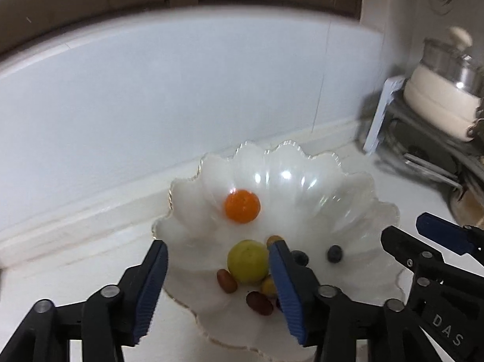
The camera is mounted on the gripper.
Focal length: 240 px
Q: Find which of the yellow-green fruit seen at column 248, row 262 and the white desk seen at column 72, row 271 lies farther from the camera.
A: I'd go with the white desk.
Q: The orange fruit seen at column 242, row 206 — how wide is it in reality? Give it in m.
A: Approximately 0.047 m.
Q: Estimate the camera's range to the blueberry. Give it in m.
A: Its depth is about 0.264 m.
